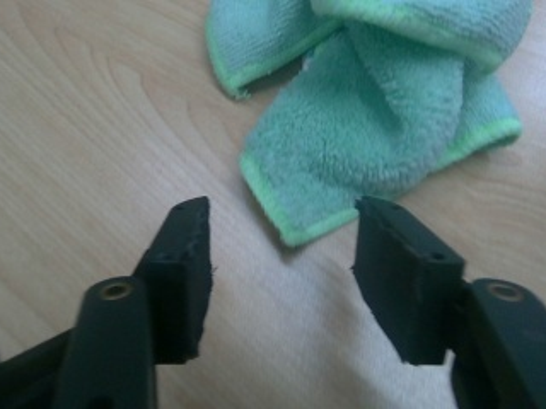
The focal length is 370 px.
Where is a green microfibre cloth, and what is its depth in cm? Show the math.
Pixel: (394, 106)
Edge pixels: (258, 122), (519, 122)
Size in the image = 519 − 258 = 261 px
Physical size ≈ 9.5 cm
Depth = focal length × physical size / size in the image = 370 × 9.5 / 261 = 13.5 cm
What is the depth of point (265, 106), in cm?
16.4
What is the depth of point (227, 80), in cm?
16.3
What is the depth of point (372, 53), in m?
0.13
